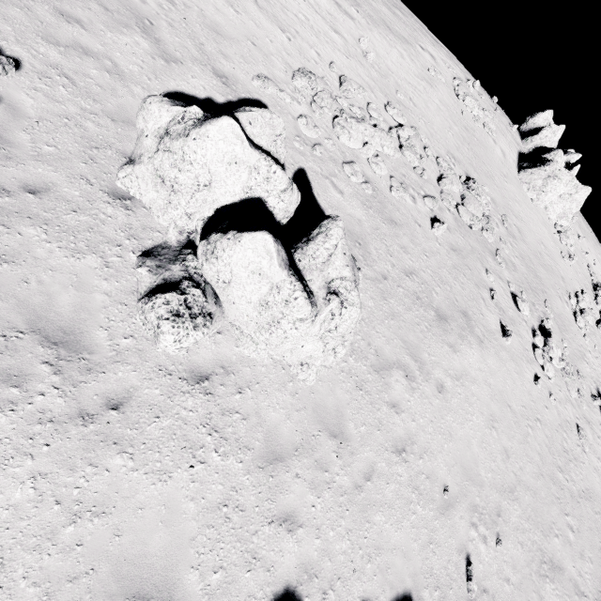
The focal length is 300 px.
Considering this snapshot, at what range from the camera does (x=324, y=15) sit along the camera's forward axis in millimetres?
15555

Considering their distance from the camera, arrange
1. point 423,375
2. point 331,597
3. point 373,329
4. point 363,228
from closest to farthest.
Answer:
point 331,597
point 373,329
point 423,375
point 363,228

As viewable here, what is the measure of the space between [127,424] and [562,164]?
34003 mm

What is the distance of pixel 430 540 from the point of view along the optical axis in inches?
304

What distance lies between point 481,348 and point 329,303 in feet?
31.7

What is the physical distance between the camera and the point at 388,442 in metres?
8.02

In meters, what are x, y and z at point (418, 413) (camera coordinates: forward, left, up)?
(9.07, -3.56, -3.42)

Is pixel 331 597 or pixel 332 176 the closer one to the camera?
pixel 331 597

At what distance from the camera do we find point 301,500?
20.1 ft

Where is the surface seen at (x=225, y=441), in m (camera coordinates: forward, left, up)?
(5.68, 1.41, -2.67)

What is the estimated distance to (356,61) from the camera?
1548cm

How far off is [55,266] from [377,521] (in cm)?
851

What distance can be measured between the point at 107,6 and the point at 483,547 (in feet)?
60.5

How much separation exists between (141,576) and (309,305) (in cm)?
479

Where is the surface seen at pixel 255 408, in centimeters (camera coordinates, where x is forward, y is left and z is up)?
(624, 93, -225)

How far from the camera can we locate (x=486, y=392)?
11.6 meters

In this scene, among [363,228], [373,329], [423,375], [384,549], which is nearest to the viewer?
[384,549]

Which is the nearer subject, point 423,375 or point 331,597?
point 331,597

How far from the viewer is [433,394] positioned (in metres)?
9.77

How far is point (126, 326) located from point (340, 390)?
509cm

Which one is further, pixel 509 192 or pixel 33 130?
pixel 509 192

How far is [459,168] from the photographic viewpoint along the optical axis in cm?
1756

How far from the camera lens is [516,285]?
1677cm
